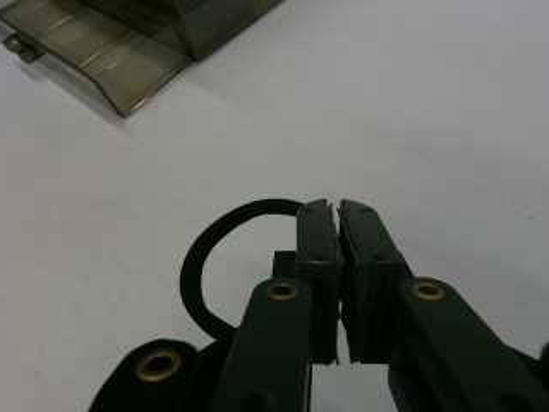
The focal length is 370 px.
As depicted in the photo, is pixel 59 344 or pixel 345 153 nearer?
pixel 59 344

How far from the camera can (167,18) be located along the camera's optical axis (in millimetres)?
252

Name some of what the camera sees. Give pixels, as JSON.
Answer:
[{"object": "black ring", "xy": [225, 258]}]

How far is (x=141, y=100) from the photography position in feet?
0.827

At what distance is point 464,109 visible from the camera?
20.4 centimetres

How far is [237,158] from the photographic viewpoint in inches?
8.31

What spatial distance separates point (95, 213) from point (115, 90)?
0.263 feet

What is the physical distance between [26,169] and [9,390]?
13.1 centimetres

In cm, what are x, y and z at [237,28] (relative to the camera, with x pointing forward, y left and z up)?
(27.4, 2.6, 13.0)

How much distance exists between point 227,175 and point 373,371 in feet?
0.397

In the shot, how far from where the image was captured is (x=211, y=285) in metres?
0.171

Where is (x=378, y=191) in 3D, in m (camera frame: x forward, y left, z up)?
(0.183, -0.052, 0.007)

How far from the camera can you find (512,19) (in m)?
0.240

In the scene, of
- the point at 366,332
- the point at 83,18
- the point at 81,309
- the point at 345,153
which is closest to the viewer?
the point at 366,332

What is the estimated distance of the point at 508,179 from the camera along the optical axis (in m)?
0.174

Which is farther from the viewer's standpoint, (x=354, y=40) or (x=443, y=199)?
(x=354, y=40)

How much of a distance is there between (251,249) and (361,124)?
9.6cm

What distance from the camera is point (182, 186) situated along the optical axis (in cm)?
20.7
